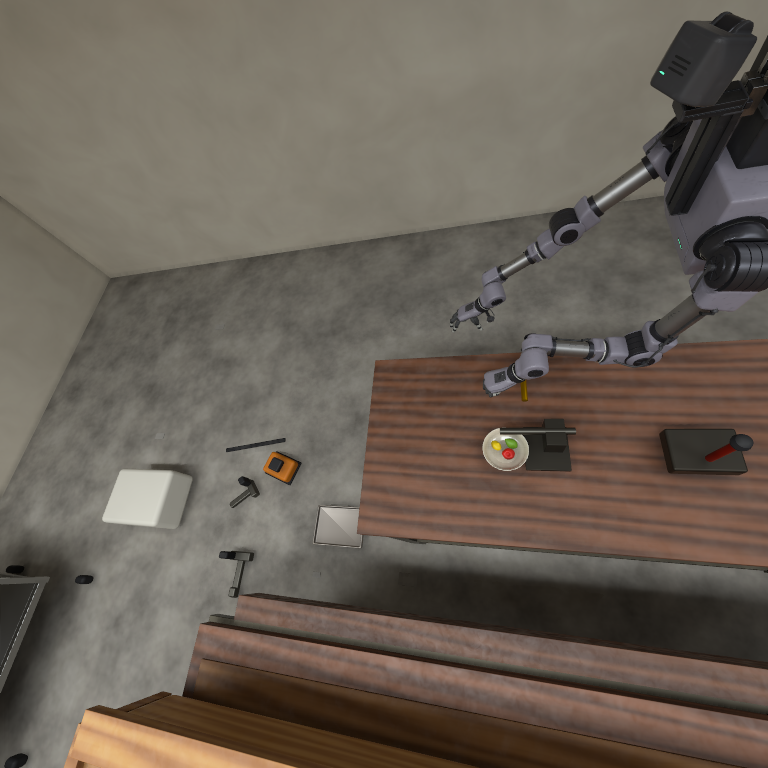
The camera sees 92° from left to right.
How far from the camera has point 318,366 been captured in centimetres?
272.1

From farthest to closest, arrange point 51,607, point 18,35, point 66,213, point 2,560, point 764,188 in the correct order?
point 66,213 → point 2,560 → point 51,607 → point 18,35 → point 764,188

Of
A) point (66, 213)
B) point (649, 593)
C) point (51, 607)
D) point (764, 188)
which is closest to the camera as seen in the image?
point (764, 188)

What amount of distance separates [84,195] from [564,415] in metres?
3.84

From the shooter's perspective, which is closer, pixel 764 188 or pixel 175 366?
pixel 764 188

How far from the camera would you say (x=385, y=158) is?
2.49 meters

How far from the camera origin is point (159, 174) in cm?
275.1

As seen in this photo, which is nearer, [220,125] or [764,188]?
[764,188]

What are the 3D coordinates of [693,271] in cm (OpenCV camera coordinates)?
(78.7, -28.6, 94.3)

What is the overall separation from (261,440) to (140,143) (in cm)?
219.8

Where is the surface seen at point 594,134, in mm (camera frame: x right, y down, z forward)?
(1273, -1509, 2245)

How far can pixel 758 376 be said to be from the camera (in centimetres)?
119.3

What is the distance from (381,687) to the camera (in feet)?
3.79

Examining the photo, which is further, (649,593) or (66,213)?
(66,213)

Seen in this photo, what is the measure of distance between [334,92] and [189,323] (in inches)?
85.46

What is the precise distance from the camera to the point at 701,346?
50.31 inches

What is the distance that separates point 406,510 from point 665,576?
4.402 ft

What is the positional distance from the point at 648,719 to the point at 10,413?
437.7 centimetres

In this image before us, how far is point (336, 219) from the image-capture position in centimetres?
298.7

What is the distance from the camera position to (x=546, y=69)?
1973 millimetres

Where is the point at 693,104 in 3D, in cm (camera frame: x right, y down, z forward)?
(54.3, -49.0, 65.1)

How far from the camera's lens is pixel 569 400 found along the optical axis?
1318 mm

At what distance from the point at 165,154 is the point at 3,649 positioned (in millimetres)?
3186
